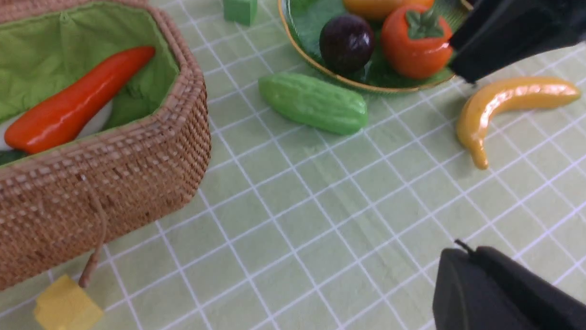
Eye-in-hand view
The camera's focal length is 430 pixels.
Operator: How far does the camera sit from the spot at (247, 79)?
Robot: approximately 54.0 cm
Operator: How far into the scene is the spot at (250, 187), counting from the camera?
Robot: approximately 45.6 cm
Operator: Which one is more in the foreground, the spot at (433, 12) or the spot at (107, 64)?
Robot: the spot at (107, 64)
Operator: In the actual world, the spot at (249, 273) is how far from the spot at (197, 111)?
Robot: approximately 15.7 cm
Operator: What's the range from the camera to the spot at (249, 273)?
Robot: approximately 40.2 cm
